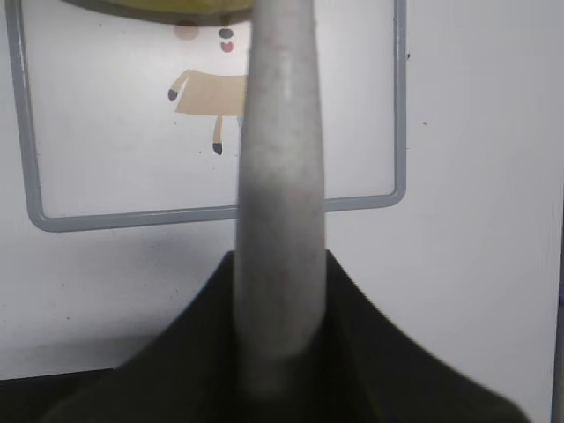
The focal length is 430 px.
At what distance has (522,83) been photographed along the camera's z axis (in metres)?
0.280

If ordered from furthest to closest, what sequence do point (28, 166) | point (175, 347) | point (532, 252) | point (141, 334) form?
1. point (532, 252)
2. point (141, 334)
3. point (28, 166)
4. point (175, 347)

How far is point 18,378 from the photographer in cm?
25.6

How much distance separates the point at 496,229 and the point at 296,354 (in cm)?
24.7

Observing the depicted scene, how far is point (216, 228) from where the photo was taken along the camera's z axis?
0.865 feet

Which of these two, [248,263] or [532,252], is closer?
[248,263]

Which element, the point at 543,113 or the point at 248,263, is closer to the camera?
the point at 248,263

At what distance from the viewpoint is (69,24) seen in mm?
234

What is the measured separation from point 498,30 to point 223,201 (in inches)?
7.95

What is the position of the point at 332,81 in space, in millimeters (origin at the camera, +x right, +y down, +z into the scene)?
(29, -68, 258)

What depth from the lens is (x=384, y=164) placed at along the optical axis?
269 millimetres

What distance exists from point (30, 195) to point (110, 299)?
0.074m

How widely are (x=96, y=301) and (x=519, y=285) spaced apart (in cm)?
27.5

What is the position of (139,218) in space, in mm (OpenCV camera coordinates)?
(-84, 14, 251)

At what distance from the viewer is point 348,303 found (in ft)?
0.296

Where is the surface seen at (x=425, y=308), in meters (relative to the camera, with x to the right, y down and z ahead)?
(0.094, 0.076, 0.290)

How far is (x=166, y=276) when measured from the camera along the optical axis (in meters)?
0.262

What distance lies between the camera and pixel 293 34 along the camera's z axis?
0.286 feet

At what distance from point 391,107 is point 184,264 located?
0.159m

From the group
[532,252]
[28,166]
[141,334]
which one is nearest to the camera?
[28,166]

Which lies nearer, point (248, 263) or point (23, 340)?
point (248, 263)

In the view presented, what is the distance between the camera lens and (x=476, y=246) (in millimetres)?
290

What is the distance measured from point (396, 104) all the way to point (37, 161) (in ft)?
0.684
